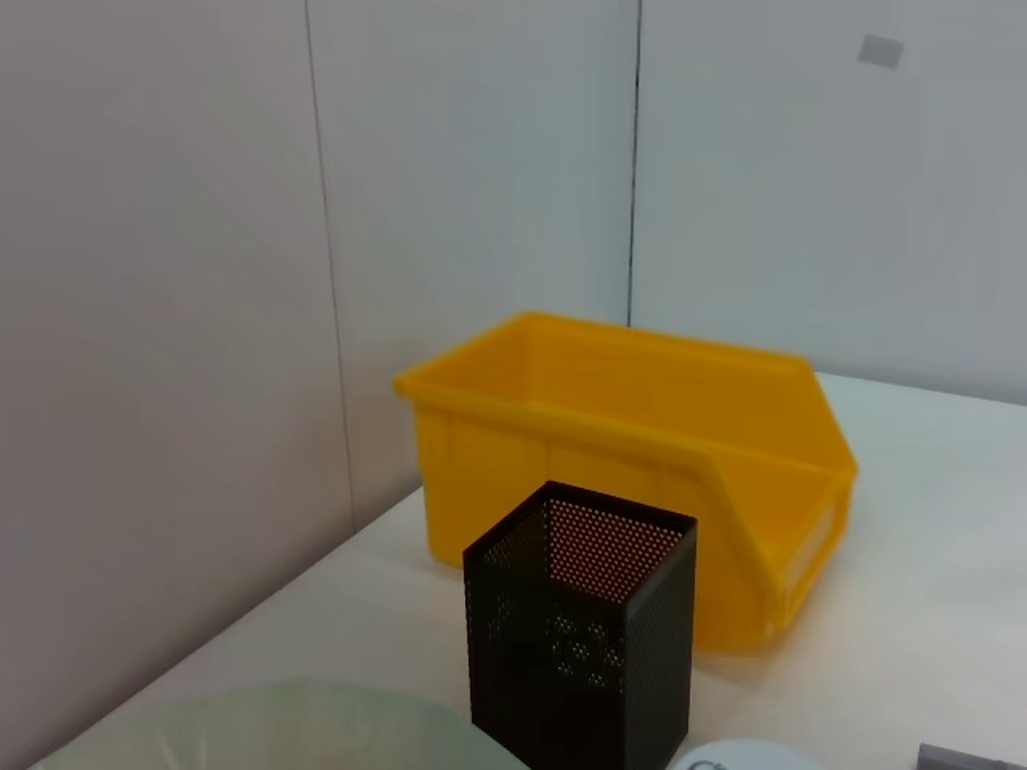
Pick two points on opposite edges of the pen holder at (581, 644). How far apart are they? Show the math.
Actual span: about 9.5 cm
Edge pixels: (467, 625), (692, 625)
Span in the image = 692 - 467 = 225 px
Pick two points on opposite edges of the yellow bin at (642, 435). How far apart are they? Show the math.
Actual span: about 24.0 cm
Edge pixels: (417, 450), (848, 522)
Span in the image = sqrt((848 - 417)^2 + (522 - 450)^2) = 437 px
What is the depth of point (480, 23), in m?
0.65
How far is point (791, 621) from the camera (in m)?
0.52
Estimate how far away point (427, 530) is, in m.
0.56
